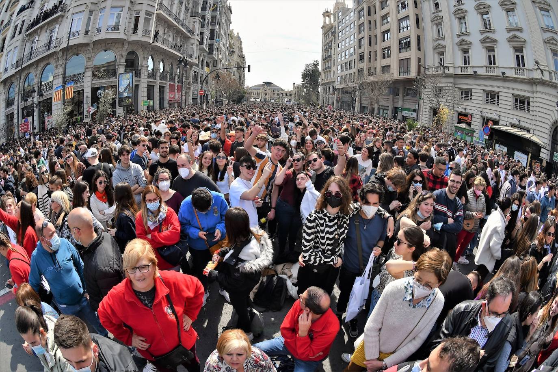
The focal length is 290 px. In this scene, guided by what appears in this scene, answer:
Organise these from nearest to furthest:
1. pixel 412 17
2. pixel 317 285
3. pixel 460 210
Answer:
pixel 317 285, pixel 460 210, pixel 412 17

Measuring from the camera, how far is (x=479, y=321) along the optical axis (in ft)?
7.93

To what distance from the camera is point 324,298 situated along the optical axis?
8.76 feet

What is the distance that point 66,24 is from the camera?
48.1ft

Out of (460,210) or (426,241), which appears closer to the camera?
(426,241)

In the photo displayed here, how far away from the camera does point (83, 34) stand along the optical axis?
1789cm

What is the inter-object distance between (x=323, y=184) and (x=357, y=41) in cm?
6098

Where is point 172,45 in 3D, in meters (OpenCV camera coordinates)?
(-13.78, -18.26, 38.12)

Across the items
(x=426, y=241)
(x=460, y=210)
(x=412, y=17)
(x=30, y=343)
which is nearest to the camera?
(x=30, y=343)

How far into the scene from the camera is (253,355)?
237 centimetres

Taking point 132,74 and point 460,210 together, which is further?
point 132,74

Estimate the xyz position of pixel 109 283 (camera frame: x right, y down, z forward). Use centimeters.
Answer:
(-174, 100, 303)

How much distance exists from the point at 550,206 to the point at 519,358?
607 cm

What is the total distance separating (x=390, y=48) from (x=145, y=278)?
51395mm

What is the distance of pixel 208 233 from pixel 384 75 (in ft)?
160

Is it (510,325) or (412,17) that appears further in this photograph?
(412,17)

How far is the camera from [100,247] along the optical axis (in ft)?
10.1

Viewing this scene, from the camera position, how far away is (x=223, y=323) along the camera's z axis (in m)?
3.83

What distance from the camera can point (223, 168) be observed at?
18.9ft

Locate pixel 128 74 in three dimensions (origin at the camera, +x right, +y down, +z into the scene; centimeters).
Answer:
(-1227, -909, 2395)

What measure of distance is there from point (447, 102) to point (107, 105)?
2573 centimetres

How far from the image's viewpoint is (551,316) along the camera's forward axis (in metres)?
2.70

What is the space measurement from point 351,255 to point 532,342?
1795 mm
